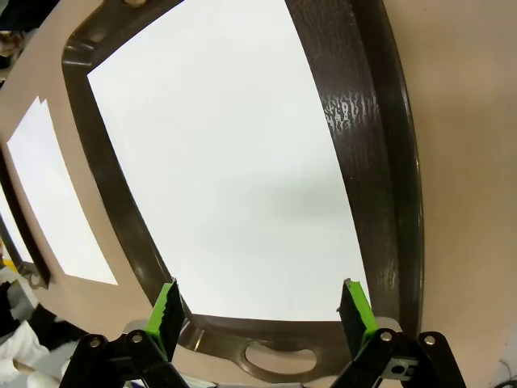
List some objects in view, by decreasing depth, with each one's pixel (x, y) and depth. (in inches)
- white paper sheet: [12, 228]; 22.6 in
- white paper sheet: [42, 171]; 14.8 in
- white paper sheet: [212, 114]; 8.2 in
- dark brown tray: [349, 46]; 6.0 in

